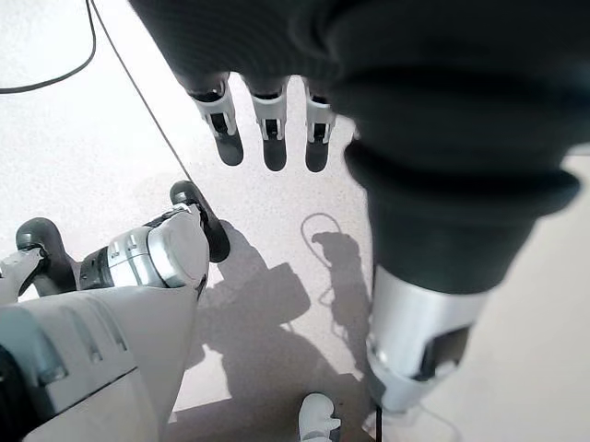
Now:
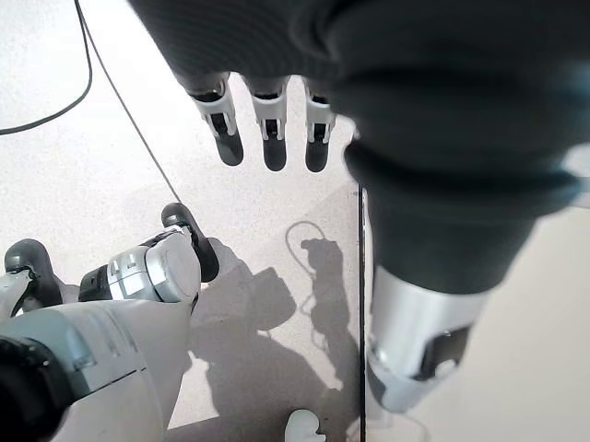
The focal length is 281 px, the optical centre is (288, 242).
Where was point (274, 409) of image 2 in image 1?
[288, 392]
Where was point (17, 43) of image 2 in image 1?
[21, 14]
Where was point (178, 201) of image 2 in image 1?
[188, 179]
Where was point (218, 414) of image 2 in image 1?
[231, 396]
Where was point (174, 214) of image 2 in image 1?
[183, 191]
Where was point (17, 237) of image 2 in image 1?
[28, 215]
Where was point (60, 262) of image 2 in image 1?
[71, 241]
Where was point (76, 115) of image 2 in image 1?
[81, 89]
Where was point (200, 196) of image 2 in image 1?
[210, 173]
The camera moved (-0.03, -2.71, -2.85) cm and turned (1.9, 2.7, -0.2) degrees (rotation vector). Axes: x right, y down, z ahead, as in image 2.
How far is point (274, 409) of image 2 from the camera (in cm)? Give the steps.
In image 1: (288, 392)
Lens distortion: small
Without the rotation = (288, 392) rotated by (-1.9, -2.7, 0.2) degrees = (274, 404)
Shift in y = 404 - 409 = -5 px, too small to triangulate
Depth ~ 75.7 cm
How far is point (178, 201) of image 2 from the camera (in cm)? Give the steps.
In image 1: (188, 179)
Lens distortion: small
Without the rotation = (188, 179) rotated by (-1.9, -2.7, 0.2) degrees = (174, 187)
Shift in y = 187 - 201 = -14 px
Pixels from centre = 187 - 242 = -55 px
Depth = (focal length * move down - pixels from centre * move ahead) / shift = (281 * (-2.71) - (-55) * (-2.85)) / (-14) = (-761.51 - 156.75) / (-14) = -918.26 / (-14) = 65.6 cm
